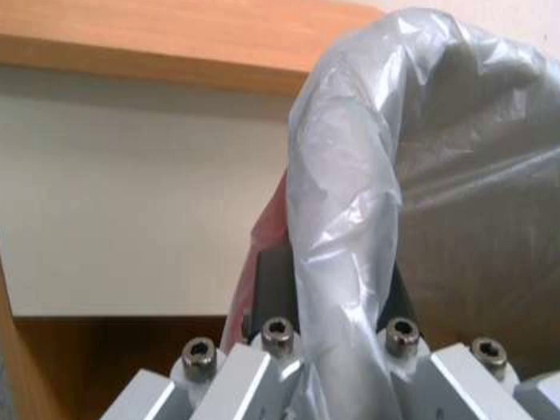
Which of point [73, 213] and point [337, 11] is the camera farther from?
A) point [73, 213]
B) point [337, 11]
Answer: B) point [337, 11]
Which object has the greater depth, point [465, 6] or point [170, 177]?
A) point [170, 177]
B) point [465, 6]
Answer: B) point [465, 6]
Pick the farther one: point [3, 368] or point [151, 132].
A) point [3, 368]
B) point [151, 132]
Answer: A) point [3, 368]
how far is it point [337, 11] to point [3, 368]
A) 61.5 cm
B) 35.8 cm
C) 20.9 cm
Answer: A) 61.5 cm
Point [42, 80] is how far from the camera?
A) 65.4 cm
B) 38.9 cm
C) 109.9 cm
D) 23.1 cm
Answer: D) 23.1 cm
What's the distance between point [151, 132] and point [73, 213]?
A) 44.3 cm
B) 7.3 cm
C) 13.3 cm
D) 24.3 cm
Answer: B) 7.3 cm
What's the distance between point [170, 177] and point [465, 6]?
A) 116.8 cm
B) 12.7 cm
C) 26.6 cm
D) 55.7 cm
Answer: D) 55.7 cm
